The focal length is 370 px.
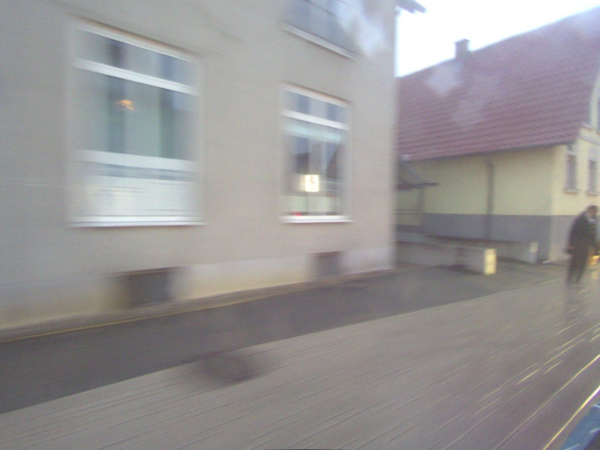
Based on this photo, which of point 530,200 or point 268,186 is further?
point 530,200

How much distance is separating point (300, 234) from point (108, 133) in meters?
3.54

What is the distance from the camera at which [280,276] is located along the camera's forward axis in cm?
679

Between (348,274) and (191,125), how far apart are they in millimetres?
4352

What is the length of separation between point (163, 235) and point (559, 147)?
12.4 metres

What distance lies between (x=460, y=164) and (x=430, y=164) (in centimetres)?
136

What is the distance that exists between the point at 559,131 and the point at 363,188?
25.7ft

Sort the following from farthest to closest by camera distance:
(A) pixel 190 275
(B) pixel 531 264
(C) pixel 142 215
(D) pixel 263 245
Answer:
(B) pixel 531 264 > (D) pixel 263 245 > (A) pixel 190 275 > (C) pixel 142 215

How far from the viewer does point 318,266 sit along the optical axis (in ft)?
25.3

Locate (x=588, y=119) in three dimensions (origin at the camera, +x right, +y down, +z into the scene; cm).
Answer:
(1052, -369, 1337)

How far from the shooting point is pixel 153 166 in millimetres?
5312

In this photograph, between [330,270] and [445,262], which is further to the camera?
[445,262]

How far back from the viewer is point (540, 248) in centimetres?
1207

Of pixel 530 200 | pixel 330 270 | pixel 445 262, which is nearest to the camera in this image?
pixel 330 270

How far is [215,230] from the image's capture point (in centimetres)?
588

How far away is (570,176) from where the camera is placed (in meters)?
13.0

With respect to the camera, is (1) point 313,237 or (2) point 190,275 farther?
(1) point 313,237

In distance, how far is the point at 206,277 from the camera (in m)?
5.82

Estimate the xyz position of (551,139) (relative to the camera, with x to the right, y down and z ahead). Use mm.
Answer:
(7945, -2602, 11590)

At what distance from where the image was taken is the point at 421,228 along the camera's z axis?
1426cm

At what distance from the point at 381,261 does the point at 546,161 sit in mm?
7423

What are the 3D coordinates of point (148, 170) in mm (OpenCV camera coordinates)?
(-2132, -743, 5265)

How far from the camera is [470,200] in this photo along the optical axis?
46.3 feet
